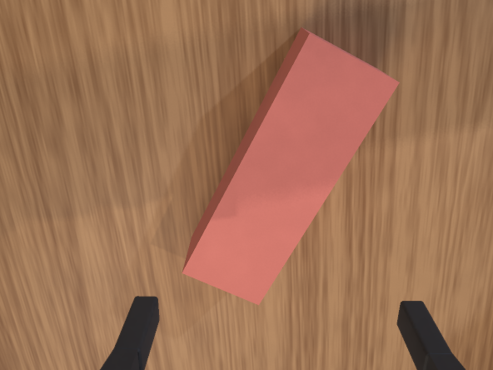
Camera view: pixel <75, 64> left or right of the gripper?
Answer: Left.
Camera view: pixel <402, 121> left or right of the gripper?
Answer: Right.
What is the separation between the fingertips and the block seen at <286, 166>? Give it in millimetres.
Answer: Roughly 100mm.
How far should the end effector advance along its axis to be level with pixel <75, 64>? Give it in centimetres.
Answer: That'd be 14.0cm.
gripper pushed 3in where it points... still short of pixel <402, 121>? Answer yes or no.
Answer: yes
